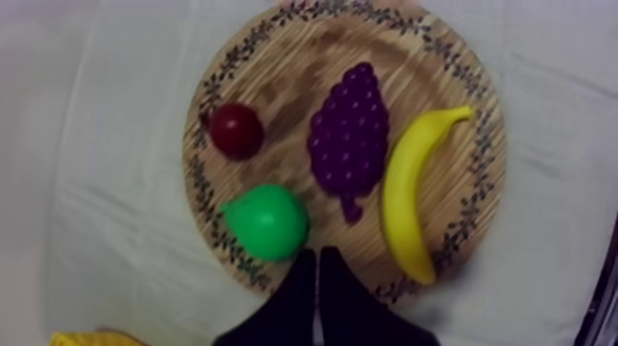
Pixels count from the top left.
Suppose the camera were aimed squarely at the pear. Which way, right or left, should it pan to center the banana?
right
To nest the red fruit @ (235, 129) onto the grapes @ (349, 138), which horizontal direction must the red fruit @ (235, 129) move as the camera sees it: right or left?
right
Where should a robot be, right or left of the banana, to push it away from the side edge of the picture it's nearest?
right
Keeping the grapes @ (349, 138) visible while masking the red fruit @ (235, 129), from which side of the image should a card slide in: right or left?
left
